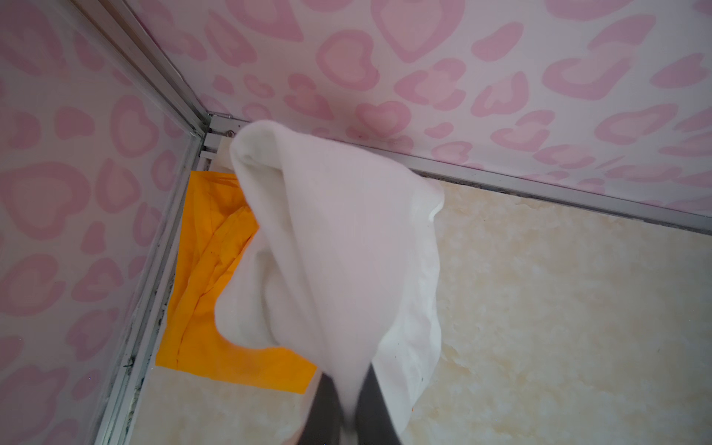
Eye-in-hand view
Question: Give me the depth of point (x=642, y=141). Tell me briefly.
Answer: Point (x=642, y=141) lies at roughly 28.9 centimeters from the camera.

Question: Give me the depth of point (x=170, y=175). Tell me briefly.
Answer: Point (x=170, y=175) lies at roughly 39.5 centimeters from the camera.

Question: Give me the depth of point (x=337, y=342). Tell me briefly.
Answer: Point (x=337, y=342) lies at roughly 7.8 centimeters from the camera.

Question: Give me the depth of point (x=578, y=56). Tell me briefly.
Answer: Point (x=578, y=56) lies at roughly 21.5 centimeters from the camera.

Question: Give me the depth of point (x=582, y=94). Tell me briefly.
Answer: Point (x=582, y=94) lies at roughly 24.8 centimeters from the camera.

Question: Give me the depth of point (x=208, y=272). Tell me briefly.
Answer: Point (x=208, y=272) lies at roughly 31.0 centimeters from the camera.

